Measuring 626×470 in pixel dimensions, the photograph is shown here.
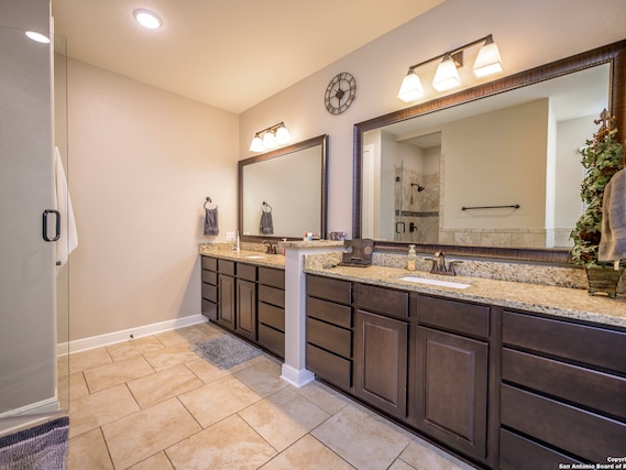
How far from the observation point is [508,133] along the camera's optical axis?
1.79m

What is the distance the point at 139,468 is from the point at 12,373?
1.10 metres

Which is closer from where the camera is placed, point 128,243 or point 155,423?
point 155,423

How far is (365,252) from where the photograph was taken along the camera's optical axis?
231cm

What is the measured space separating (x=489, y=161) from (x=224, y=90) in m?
2.76

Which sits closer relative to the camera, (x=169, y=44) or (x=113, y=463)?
(x=113, y=463)

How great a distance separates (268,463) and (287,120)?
2.97m

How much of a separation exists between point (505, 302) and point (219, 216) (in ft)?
10.5

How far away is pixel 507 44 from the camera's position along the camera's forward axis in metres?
1.78

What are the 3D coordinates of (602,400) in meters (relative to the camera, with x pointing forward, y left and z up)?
(1.09, -1.07, -0.61)

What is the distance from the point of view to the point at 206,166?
138 inches

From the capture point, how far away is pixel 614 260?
3.92 feet

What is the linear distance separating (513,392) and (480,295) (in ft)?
1.39

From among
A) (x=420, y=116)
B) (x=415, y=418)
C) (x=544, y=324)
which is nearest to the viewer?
(x=544, y=324)

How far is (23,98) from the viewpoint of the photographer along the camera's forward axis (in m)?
1.68

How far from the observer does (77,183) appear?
2600 millimetres

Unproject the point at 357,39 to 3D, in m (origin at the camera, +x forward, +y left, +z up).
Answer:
(2.35, -0.36, 1.62)

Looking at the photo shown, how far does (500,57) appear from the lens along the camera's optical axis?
1.77 meters

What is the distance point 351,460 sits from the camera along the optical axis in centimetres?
145

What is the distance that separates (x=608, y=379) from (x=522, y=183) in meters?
1.06

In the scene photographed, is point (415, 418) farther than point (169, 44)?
No

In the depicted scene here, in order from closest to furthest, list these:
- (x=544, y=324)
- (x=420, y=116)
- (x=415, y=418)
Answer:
(x=544, y=324) < (x=415, y=418) < (x=420, y=116)

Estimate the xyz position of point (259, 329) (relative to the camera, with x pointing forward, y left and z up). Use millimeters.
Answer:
(2618, 515, -887)
